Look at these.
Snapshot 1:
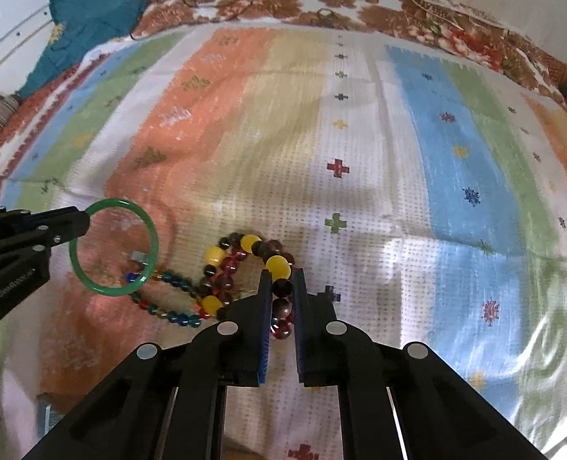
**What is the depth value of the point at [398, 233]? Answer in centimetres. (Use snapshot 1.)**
18.3 centimeters

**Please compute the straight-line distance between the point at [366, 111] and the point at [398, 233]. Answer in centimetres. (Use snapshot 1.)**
14.8 centimeters

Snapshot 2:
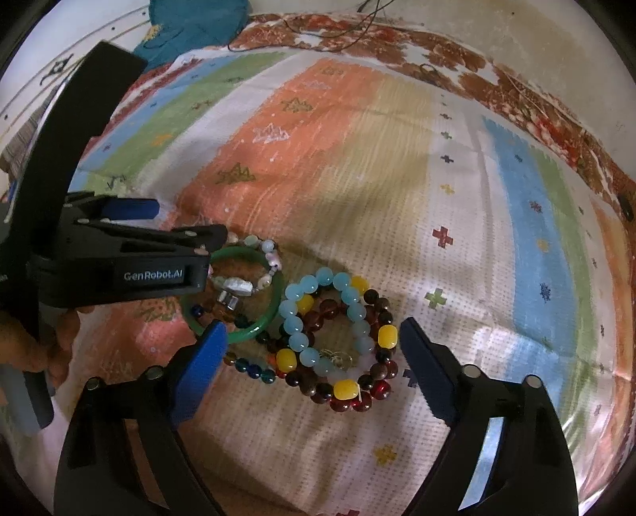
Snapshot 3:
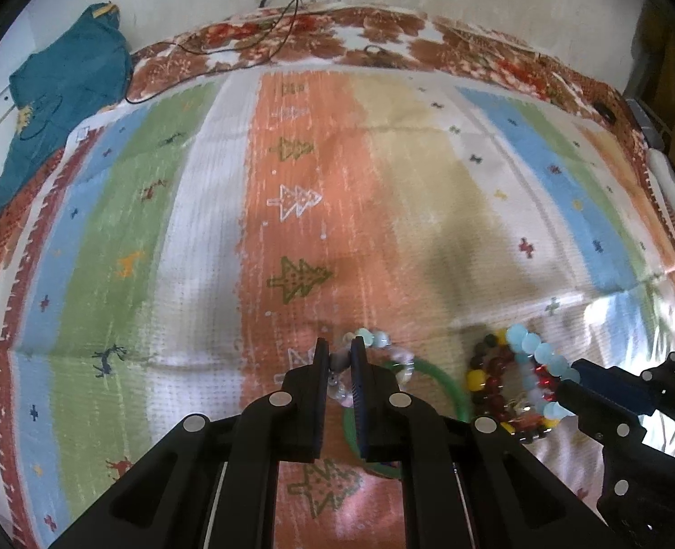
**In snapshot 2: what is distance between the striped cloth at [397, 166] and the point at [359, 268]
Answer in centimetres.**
11.8 centimeters

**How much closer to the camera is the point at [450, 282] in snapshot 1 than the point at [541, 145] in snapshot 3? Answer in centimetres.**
12.9 centimeters

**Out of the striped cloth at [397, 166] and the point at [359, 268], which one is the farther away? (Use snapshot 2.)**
The striped cloth at [397, 166]

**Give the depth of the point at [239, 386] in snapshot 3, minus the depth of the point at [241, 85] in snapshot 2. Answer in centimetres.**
-13.9 centimeters

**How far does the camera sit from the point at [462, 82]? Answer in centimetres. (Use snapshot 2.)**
35.3 centimeters

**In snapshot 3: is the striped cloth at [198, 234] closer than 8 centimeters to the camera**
No

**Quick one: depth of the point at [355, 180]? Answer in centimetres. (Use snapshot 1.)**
20.9 centimeters

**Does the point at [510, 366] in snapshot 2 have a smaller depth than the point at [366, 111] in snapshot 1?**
Yes

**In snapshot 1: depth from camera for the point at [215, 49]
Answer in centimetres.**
33.2 centimeters

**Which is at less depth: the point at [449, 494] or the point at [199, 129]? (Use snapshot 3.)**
The point at [449, 494]

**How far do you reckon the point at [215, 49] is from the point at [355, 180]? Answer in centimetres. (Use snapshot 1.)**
32.4 centimeters

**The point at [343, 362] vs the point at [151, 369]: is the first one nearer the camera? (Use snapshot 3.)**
Yes

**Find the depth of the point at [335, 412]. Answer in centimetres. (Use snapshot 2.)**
12.7 centimeters

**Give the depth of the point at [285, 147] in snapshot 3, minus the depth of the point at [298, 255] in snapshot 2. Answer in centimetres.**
6.7 centimeters

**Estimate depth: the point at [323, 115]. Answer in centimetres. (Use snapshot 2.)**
24.8 centimeters

